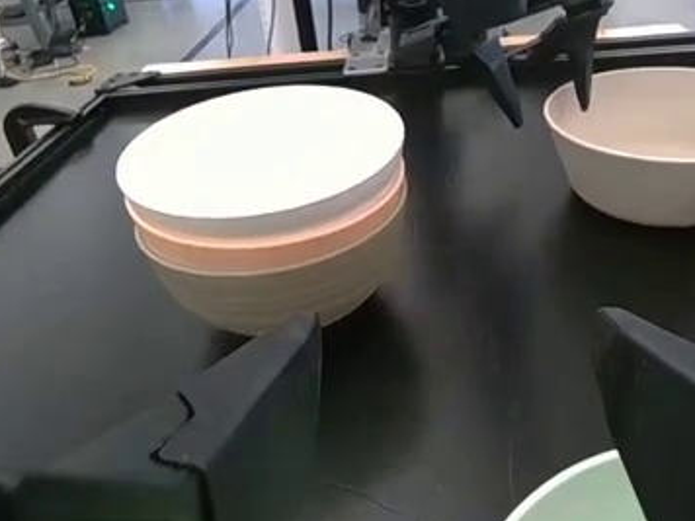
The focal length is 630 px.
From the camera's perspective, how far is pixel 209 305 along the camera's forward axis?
1.092 feet

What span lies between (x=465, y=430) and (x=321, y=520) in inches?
3.10

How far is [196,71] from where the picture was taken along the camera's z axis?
0.822 metres

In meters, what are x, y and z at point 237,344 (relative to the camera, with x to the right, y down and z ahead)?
(-0.065, 0.049, 0.385)

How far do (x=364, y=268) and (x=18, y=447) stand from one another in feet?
0.655

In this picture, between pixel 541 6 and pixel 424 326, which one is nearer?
pixel 424 326

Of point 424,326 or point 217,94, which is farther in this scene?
point 217,94

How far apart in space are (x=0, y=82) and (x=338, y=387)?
500.3cm

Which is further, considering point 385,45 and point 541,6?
point 385,45

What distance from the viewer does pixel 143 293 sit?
444 mm

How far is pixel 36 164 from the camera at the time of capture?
25.14 inches

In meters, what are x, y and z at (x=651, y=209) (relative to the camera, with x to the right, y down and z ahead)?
(0.197, -0.033, 0.393)

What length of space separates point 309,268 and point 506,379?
11.8cm

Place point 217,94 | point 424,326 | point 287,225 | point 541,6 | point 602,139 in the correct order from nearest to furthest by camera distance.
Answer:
point 287,225 < point 424,326 < point 541,6 < point 602,139 < point 217,94

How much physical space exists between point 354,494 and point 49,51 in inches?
210.57

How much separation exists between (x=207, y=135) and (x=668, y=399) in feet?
1.081

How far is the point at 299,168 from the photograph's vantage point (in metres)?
0.340

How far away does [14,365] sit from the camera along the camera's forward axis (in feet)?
1.305

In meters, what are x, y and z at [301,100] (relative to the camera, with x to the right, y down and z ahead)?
(-0.028, -0.100, 0.394)

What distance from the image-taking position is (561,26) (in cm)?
42.5

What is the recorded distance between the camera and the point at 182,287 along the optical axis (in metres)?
0.331

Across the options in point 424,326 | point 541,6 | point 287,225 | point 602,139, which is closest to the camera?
point 287,225

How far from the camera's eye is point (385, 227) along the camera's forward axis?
1.076 feet
